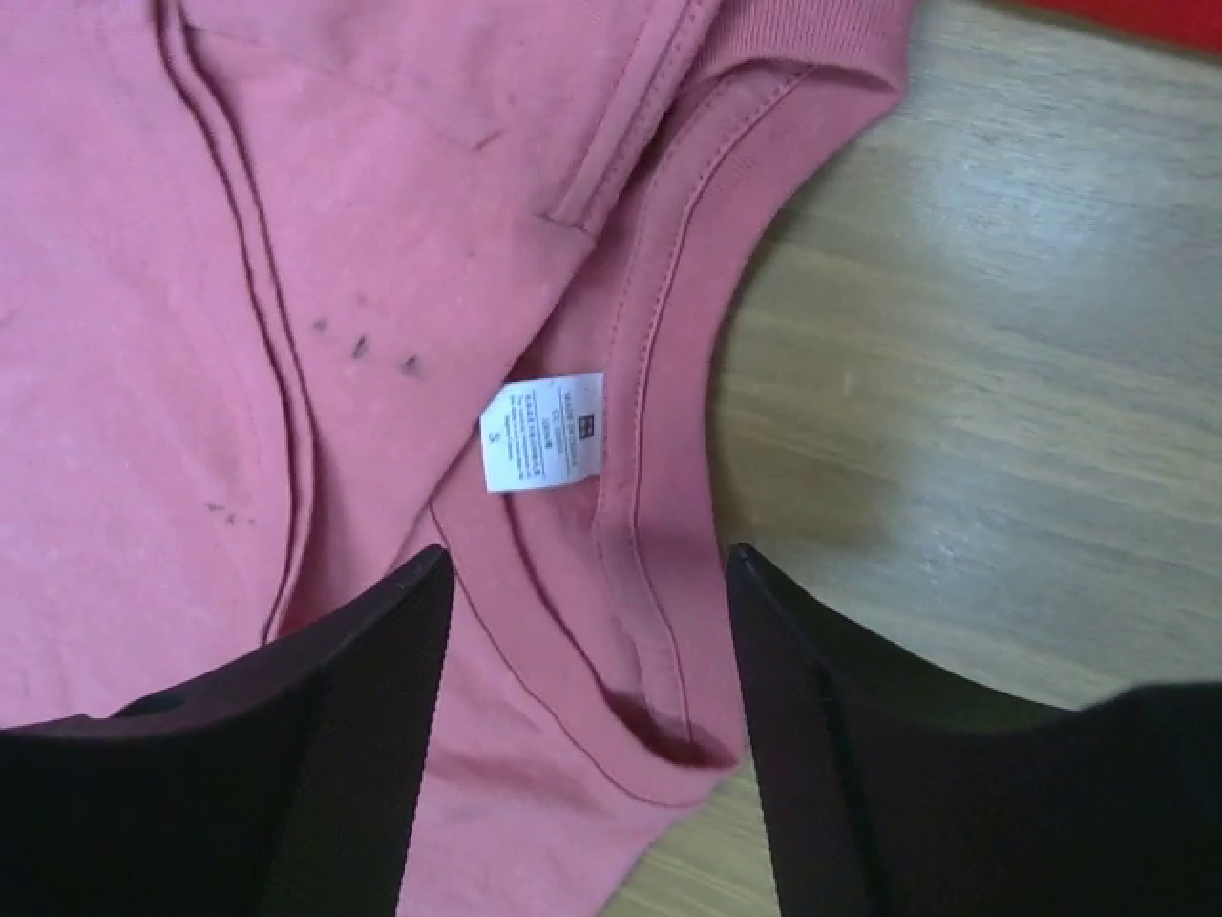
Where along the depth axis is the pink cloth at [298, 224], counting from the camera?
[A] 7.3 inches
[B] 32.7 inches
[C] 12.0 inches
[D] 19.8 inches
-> [A]
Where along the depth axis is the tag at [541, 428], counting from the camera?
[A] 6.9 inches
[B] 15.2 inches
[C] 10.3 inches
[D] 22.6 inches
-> [A]
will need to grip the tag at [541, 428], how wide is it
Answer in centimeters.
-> 3.0 centimeters
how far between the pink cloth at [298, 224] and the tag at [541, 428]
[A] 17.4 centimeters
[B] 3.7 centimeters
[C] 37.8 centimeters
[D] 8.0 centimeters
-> [D]
